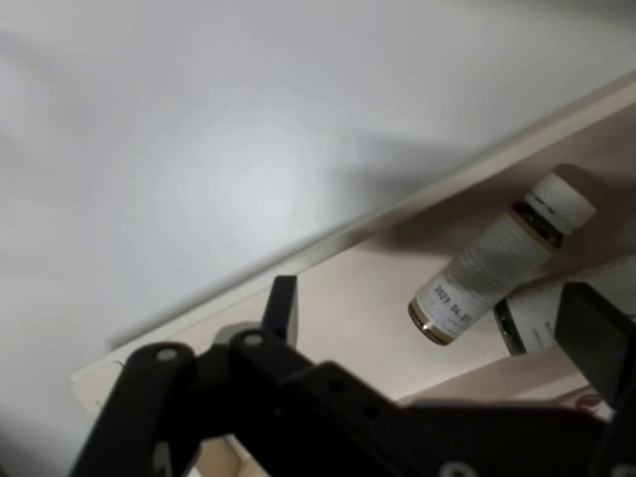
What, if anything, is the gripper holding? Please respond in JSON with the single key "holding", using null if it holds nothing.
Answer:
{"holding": null}
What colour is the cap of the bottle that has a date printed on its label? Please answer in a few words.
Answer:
White.
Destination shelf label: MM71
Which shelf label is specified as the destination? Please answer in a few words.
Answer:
MM71
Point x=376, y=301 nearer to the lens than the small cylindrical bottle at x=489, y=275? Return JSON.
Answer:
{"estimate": false}
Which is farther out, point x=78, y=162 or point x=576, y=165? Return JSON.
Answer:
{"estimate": "point x=78, y=162"}
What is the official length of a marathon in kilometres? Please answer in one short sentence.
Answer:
A marathon is officially 42.195 kilometres long.
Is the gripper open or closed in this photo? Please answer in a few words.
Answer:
The gripper is open.
